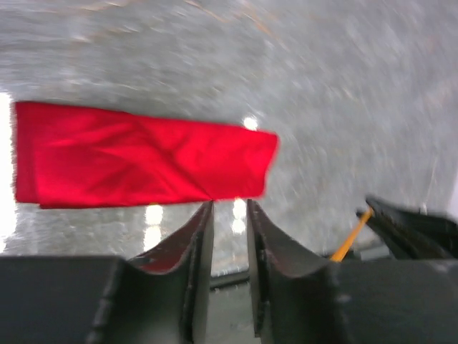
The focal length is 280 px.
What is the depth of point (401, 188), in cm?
54.1
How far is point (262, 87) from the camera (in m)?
0.324
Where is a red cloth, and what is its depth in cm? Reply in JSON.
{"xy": [84, 157], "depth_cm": 22.3}
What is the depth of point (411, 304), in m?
0.031
